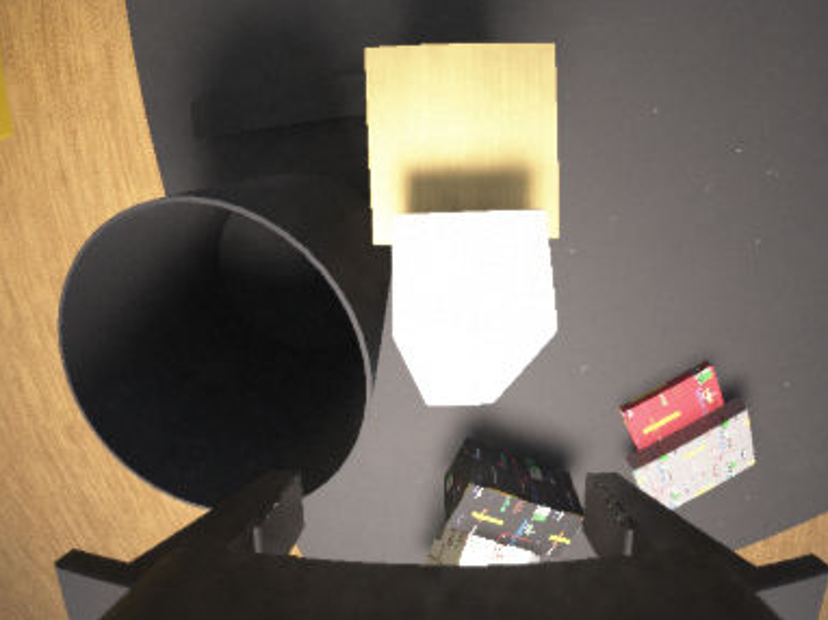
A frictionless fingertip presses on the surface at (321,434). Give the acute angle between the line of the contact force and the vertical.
88 degrees.

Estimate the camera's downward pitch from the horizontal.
71 degrees.

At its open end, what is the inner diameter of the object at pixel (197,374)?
5.1in.

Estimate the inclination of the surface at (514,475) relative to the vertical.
0 degrees.

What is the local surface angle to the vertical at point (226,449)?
2 degrees.

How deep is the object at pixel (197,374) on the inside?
6.7in.

